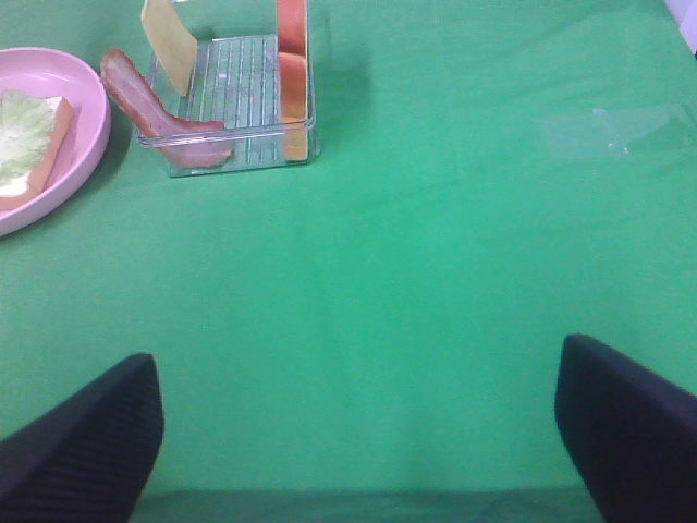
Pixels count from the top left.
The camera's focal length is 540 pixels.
### In which direction, left or right, would the bacon strip at x=132, y=92 travel across the frame if it were taken away from the middle?
Left.

### If a laser dot intended for the bacon strip at x=132, y=92 fell on the bread slice at x=20, y=187, would the dot be off to the right or left of where it should be?
Left.

### Which of the bread slice at x=20, y=187 or the bacon strip at x=132, y=92 leaves more empty space between itself and the bottom of the image?
The bacon strip.

### If this image loads line by line from the bottom up, which of the bread slice at x=20, y=187 or the bacon strip at x=132, y=92 appears on screen first?
The bread slice.

